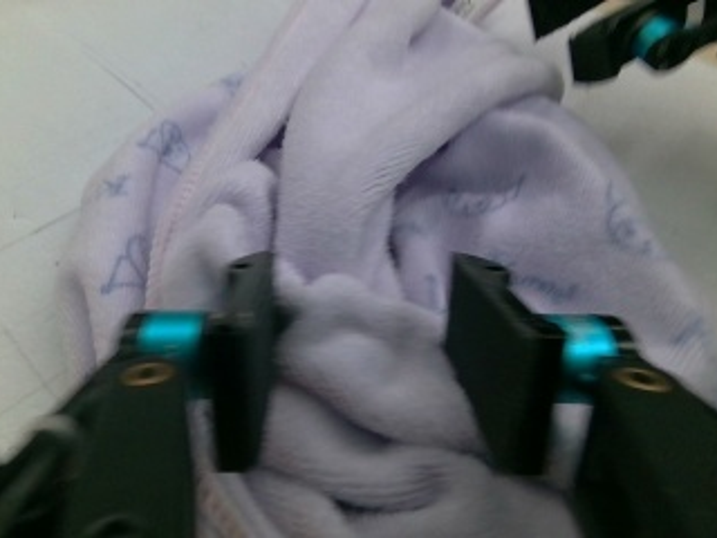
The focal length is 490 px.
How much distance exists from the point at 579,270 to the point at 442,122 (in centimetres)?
5.4

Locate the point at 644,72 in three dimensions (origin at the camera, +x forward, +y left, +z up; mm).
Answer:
(334, -186, 129)

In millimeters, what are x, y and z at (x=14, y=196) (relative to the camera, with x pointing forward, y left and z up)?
(177, 134, 28)

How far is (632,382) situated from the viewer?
0.231 ft

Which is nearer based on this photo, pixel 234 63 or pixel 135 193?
pixel 135 193

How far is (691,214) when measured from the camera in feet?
0.819

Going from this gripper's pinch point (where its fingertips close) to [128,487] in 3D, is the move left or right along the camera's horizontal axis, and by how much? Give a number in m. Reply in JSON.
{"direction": "left", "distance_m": 0.022}

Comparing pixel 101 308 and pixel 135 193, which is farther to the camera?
pixel 135 193

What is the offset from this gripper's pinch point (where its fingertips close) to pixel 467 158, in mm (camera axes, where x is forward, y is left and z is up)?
(35, -33, 41)

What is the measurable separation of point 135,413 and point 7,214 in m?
0.160

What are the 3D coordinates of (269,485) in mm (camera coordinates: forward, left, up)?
(98, 18, -44)

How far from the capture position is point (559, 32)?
34.3 cm

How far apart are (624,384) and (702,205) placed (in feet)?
0.773

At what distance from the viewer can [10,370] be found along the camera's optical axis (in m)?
0.138

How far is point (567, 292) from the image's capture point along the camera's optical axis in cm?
12.4

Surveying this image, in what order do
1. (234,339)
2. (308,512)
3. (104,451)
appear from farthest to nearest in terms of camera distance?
(308,512) → (234,339) → (104,451)

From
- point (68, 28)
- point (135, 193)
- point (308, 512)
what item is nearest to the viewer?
point (308, 512)

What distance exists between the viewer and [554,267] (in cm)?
12.6

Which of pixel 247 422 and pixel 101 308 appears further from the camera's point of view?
pixel 101 308

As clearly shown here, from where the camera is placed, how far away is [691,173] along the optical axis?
27.1cm

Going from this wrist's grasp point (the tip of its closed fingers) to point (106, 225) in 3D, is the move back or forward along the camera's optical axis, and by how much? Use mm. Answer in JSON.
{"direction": "forward", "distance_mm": 23}

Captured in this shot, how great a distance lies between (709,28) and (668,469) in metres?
0.191

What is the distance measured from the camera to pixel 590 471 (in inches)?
2.63

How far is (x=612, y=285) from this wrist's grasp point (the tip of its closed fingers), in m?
0.061

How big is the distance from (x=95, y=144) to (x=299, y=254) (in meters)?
0.138

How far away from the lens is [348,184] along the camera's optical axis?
0.121 meters

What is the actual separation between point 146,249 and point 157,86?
0.430ft
